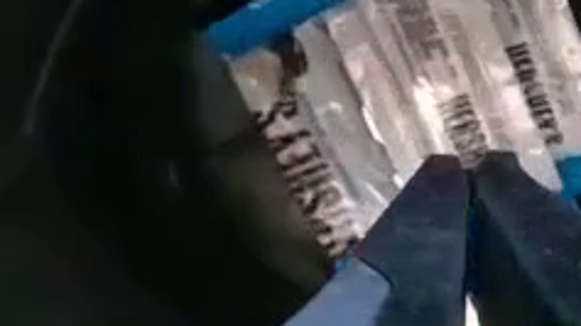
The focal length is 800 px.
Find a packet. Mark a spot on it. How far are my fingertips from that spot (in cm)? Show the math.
Where the fingertips would meet: pixel (474, 185), depth ~ 10.9 cm
Packet: pixel (273, 42), depth ~ 20.7 cm
Forward = object depth - fingertip depth = 20.7 - 10.9 = 9.8 cm
Right of the fingertips ~ -4.3 cm
Down from the fingertips ~ -2.1 cm
Total distance = sqrt(forward**2 + right**2 + down**2) = sqrt(9.8**2 + (-4.3)**2 + (-2.1)**2) = 10.9 cm
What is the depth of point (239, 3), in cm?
20.4
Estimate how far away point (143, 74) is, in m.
0.192
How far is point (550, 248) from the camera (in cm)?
7.4
